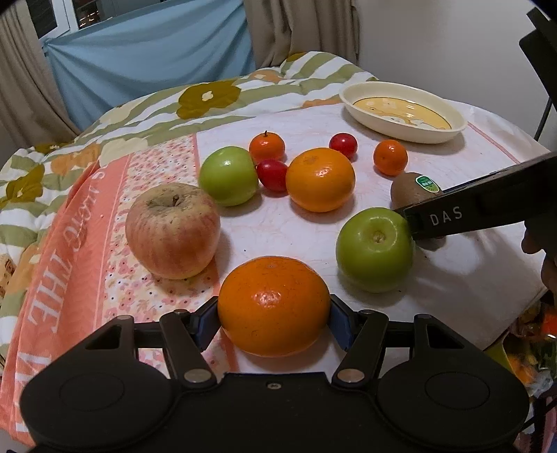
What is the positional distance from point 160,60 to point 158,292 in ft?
4.91

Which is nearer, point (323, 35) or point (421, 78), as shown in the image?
point (421, 78)

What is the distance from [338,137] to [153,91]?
1.43 meters

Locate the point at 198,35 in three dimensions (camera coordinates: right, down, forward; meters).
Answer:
(-0.422, -1.162, 1.064)

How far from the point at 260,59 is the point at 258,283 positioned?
1463mm

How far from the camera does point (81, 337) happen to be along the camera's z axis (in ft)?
0.50

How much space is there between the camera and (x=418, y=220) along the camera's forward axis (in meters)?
0.12

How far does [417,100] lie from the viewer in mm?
357

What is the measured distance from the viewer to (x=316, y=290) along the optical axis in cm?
12.8

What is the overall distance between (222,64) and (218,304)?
157.5 cm

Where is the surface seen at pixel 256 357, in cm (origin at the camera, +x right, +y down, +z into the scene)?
(-1.1, 7.1, 15.0)

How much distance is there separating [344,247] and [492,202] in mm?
91

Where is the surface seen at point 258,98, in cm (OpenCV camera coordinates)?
(-5.2, -49.9, 80.0)

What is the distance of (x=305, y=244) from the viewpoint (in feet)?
0.67

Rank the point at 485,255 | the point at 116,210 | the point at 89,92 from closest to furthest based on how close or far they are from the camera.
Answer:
the point at 485,255 < the point at 116,210 < the point at 89,92

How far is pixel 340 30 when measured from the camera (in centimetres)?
110.7

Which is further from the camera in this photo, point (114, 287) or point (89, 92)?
point (89, 92)

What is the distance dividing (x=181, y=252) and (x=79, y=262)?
143 mm

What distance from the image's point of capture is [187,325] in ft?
0.35

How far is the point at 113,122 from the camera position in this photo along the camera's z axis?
0.95 meters

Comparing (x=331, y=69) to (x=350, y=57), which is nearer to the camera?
(x=331, y=69)

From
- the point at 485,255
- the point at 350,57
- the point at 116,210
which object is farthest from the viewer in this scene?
the point at 350,57

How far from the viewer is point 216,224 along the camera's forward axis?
0.18 meters
